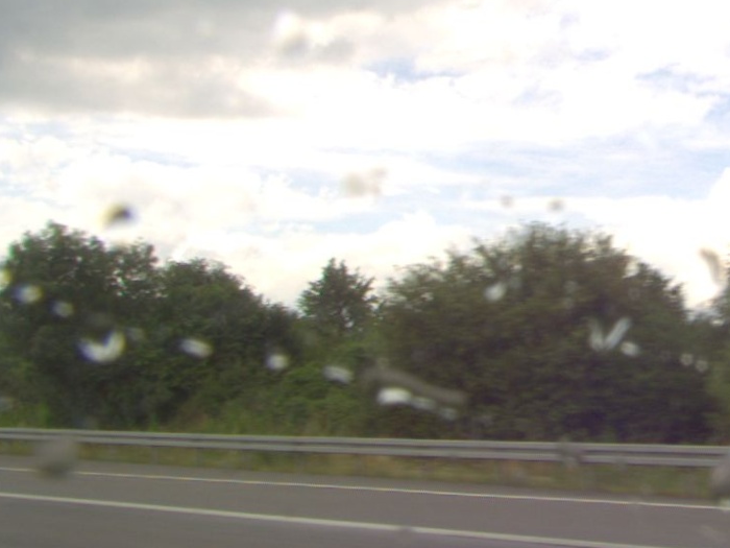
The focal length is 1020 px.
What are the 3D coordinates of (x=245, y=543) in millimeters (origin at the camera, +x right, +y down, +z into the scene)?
(-1210, 2686, 10973)

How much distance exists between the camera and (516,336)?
109 feet

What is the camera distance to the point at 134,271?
165ft

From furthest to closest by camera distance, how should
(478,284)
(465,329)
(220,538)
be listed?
(478,284), (465,329), (220,538)

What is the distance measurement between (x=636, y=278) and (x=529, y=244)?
3944 mm

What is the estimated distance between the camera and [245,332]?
49.4 metres

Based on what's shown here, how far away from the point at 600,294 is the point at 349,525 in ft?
69.6

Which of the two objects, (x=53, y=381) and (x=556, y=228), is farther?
(x=53, y=381)

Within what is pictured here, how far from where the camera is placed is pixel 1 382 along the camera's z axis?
6041 cm

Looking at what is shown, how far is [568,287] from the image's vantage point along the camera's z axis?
31.6 meters

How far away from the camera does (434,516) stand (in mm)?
12819

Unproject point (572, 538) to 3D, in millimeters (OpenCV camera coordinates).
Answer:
(2144, 2678, 10517)

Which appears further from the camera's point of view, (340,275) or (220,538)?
(340,275)

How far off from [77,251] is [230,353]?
296 inches

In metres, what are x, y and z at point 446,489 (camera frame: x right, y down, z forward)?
(1.32, 3.41, 16.97)

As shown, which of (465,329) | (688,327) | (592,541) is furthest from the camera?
(465,329)

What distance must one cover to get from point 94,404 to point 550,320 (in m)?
25.2

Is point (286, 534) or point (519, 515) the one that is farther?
point (519, 515)

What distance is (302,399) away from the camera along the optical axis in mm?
42039

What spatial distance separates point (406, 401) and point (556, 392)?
21.0 feet

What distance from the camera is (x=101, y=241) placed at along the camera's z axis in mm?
51673

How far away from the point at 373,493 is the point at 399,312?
17447 mm

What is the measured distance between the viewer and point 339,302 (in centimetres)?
6916
